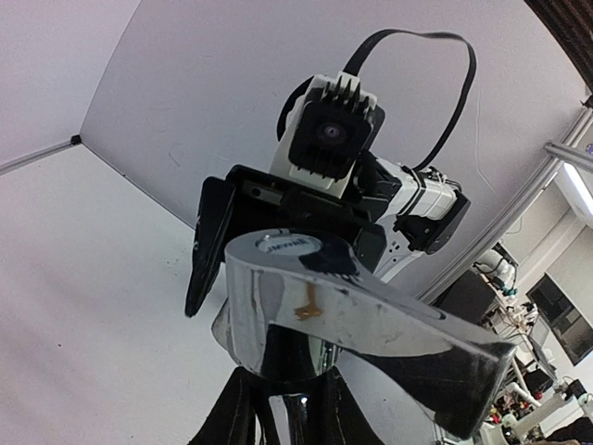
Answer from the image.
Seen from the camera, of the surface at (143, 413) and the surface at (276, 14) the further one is the surface at (276, 14).
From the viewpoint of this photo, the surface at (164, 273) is 0.604 meters away.
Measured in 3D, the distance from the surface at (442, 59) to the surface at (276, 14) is 0.372 meters.
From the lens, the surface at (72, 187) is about 0.590 meters away.
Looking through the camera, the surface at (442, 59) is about 0.571 meters away.
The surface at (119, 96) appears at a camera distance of 0.697 meters.
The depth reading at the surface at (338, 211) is 0.201 meters.
